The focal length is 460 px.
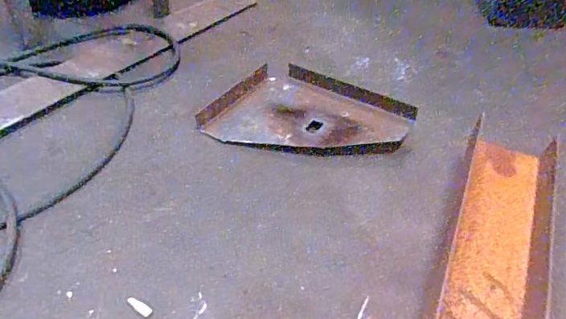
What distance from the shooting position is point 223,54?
1.07m

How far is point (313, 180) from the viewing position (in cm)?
78.3

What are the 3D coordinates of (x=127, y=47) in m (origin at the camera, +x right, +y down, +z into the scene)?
(-0.351, -0.253, 1.028)

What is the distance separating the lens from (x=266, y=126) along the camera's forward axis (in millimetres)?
848

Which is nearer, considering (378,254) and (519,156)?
(378,254)

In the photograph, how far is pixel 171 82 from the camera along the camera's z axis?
922 mm

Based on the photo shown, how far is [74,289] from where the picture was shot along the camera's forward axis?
2.024ft

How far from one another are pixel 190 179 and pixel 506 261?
499 mm

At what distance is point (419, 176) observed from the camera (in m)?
0.80

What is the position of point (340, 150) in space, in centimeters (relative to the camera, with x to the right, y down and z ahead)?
(10.3, -1.7, 81.8)

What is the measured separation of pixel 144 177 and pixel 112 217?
0.09m

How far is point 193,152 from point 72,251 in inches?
9.91

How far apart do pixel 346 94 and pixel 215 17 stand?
42.8cm

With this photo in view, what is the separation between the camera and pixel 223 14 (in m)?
1.12

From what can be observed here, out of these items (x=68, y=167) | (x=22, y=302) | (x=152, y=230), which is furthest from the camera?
(x=68, y=167)

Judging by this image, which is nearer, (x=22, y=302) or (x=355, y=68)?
(x=22, y=302)

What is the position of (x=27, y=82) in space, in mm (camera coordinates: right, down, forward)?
(-501, -151, 894)

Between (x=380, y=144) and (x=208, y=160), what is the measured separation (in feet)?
1.02

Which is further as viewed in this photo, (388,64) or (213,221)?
(388,64)

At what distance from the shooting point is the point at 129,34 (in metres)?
1.04

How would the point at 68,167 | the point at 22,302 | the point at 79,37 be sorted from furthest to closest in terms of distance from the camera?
1. the point at 79,37
2. the point at 68,167
3. the point at 22,302

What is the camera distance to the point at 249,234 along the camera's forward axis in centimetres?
70.8

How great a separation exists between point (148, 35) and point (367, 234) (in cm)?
68.4
